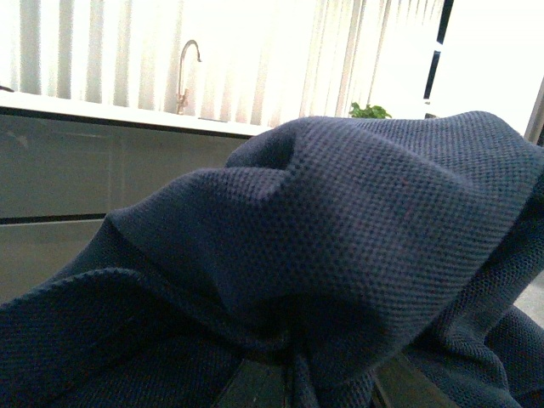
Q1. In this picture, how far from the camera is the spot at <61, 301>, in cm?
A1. around 7 cm

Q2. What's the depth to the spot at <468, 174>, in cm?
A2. around 6 cm

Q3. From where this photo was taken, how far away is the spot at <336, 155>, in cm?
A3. around 6 cm

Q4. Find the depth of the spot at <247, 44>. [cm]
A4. around 172 cm

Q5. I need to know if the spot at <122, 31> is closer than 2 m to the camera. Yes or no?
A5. yes

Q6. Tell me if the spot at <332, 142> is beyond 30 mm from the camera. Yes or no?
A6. yes

